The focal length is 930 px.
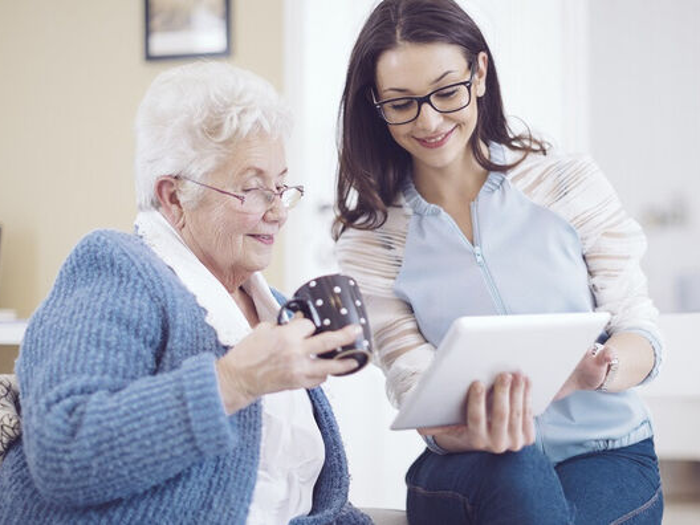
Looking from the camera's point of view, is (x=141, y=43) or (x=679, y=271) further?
(x=679, y=271)

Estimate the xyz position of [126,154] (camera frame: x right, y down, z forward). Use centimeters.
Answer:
(-82, -40, 344)

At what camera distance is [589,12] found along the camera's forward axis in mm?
6036

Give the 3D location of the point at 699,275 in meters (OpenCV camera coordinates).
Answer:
(2.04, 0.07, 5.36)

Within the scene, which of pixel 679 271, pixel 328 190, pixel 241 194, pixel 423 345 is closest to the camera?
pixel 241 194

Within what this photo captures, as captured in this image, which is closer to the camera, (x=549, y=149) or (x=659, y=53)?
(x=549, y=149)

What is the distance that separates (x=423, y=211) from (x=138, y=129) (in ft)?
1.67

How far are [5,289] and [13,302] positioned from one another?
57 millimetres

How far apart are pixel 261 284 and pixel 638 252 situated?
0.62 meters

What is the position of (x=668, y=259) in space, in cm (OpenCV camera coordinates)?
(199, -2, 572)

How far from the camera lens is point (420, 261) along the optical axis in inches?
60.8

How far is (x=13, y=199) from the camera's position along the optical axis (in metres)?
3.55

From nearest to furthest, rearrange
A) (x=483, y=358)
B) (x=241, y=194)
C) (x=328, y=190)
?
(x=483, y=358), (x=241, y=194), (x=328, y=190)

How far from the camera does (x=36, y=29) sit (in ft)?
11.6

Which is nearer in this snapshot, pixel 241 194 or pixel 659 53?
pixel 241 194

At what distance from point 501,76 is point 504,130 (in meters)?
1.81

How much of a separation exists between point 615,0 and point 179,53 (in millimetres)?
3651

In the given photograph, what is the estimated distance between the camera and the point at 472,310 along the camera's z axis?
1.49 meters

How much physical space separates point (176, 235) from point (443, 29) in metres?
0.52

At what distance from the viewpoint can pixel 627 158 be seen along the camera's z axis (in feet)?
19.4

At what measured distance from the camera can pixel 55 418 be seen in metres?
0.99

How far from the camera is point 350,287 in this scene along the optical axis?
1.06 metres

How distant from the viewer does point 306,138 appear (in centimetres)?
331
